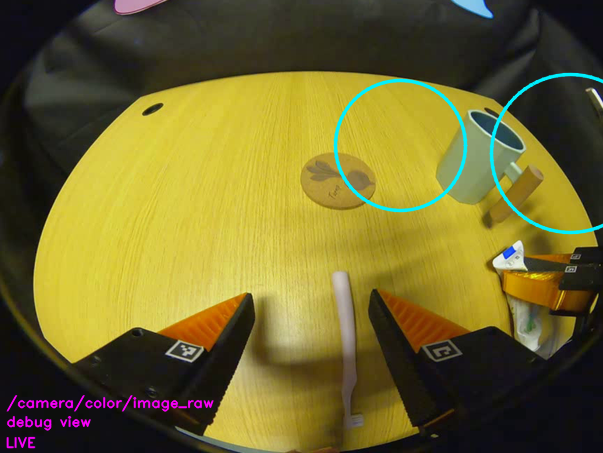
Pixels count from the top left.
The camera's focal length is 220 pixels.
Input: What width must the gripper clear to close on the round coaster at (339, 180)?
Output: Probably around 8.0 cm.
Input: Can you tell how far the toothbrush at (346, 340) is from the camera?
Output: Somewhere near 13.7 cm.
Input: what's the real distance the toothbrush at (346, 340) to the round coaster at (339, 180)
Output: About 17.1 cm, straight-line.
